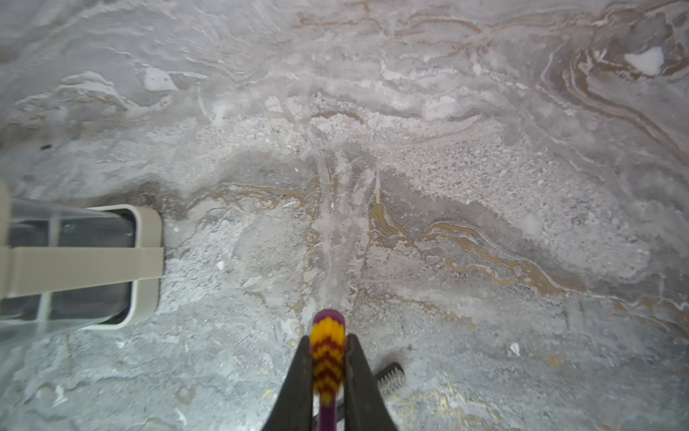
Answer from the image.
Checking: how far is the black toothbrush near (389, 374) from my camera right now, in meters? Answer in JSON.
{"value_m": 0.15}
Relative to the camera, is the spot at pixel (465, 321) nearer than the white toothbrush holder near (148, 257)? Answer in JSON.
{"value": true}
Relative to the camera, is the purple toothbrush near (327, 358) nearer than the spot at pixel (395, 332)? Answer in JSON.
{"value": true}
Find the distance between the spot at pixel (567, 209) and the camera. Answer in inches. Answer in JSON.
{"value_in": 6}
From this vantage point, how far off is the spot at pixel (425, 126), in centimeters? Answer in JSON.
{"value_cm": 17}
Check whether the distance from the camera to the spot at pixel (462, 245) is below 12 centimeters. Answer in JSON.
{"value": false}
